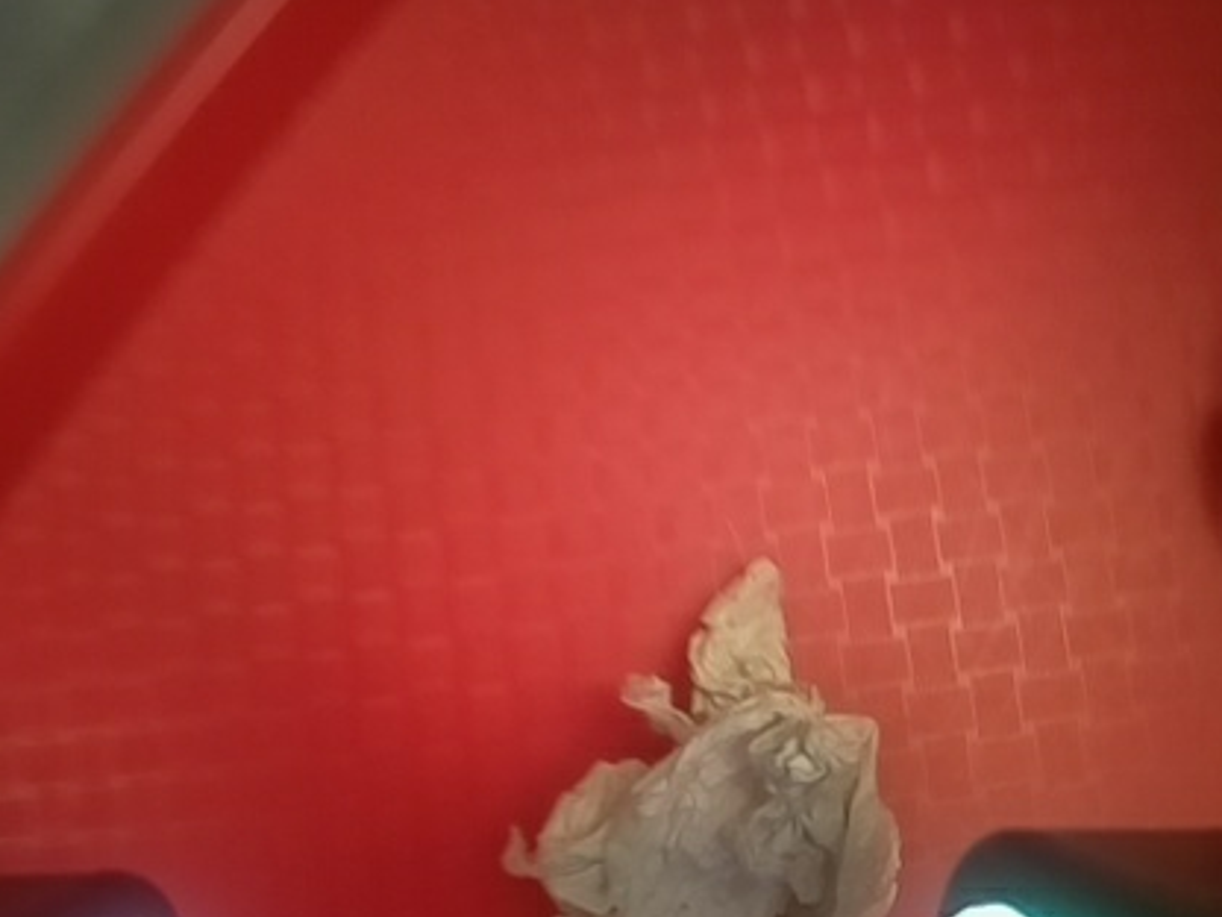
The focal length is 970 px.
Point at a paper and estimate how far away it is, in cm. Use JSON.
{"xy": [712, 853], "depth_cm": 10.4}
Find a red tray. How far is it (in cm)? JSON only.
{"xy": [594, 233], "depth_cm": 15.6}
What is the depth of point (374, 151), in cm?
16.1
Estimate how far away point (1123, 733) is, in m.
0.141
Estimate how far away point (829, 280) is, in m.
0.152
